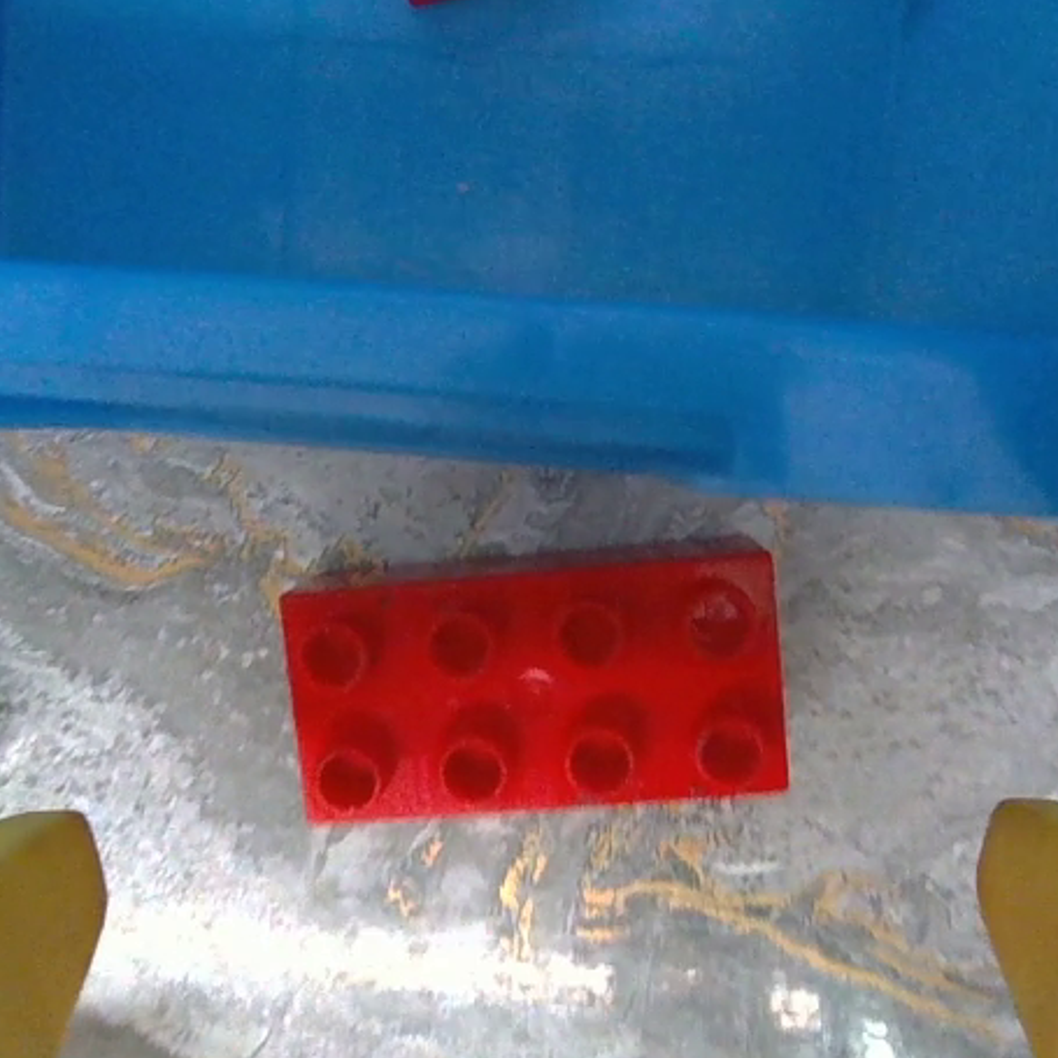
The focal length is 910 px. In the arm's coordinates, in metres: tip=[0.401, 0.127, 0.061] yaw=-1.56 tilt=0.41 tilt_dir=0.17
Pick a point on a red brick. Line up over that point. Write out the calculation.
Red brick: at (535, 682)
Spot straight below the gripper: (556, 766)
Offset right in the picture ≈ -0.003 m
Offset up in the picture ≈ 0.011 m
Picture right, in the arm's axes = (cos(yaw), sin(yaw)) = (cos(-1.56), sin(-1.56)) = (0.011, -1.000)
Picture up, in the arm's axes = (-sin(yaw), cos(yaw)) = (1.000, 0.011)
Move = offset right × picture right + offset up × picture up = -0.003 × (0.011, -1.000) + 0.011 × (1.000, 0.011) = (0.011, 0.003) m
Goal = tip + move = (0.401, 0.127) + (0.011, 0.003) = (0.412, 0.130) m
Distance to move = √(0.011² + 0.003²) = 0.011 m
Already lined up (within 0.02 m)? 0.011 < 0.02, so yes
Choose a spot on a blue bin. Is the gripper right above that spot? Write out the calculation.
Blue bin: at (484, 380)
Spot straight below the gripper: (556, 766)
Offset right in the picture ≈ -0.003 m
Offset up in the picture ≈ 0.047 m
Picture right, in the arm's axes = (cos(yaw), sin(yaw)) = (cos(-1.56), sin(-1.56)) = (0.011, -1.000)
Picture up, in the arm's axes = (-sin(yaw), cos(yaw)) = (1.000, 0.011)
Move = offset right × picture right + offset up × picture up = -0.003 × (0.011, -1.000) + 0.047 × (1.000, 0.011) = (0.047, 0.004) m
Goal = tip + move = (0.401, 0.127) + (0.047, 0.004) = (0.448, 0.131) m
Distance to move = √(0.047² + 0.004²) = 0.047 m
Lined up (within 0.02 m)? 0.047 ≥ 0.02, so no
